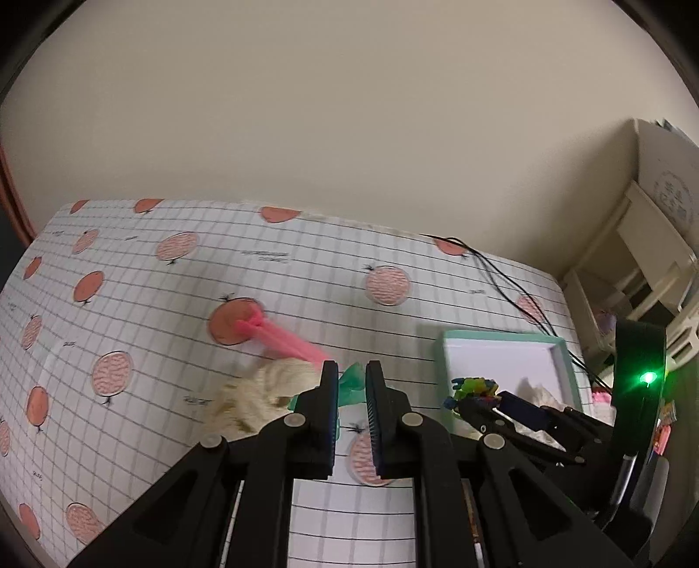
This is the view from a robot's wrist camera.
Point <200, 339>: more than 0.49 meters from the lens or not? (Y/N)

N

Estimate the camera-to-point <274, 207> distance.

0.418 meters

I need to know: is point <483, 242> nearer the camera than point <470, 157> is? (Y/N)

N

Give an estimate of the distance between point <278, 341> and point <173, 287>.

0.171 meters

